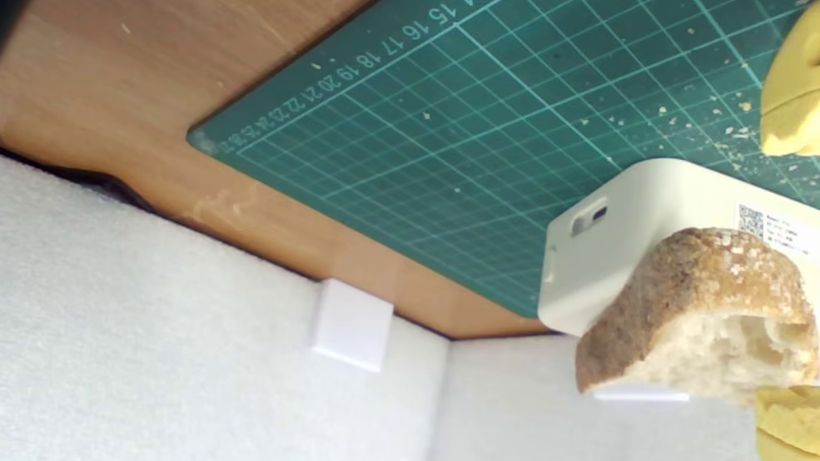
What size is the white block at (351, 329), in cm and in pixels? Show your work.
Actual size ≈ 6.6 cm
Opposite edges: (345, 362), (359, 290)
Size in the image = √((359 − 345)² + (362 − 290)²) = 73 px
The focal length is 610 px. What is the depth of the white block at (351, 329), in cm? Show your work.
Distance = focal length × actual size / size in the image = 610 × 6.6 / 73 = 55.2 cm
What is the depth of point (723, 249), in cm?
21.6
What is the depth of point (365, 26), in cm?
24.2
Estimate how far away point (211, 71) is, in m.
0.292
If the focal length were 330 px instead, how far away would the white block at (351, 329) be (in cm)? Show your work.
Distance = focal length × actual size / size in the image = 330 × 6.6 / 73 = 29.8 cm
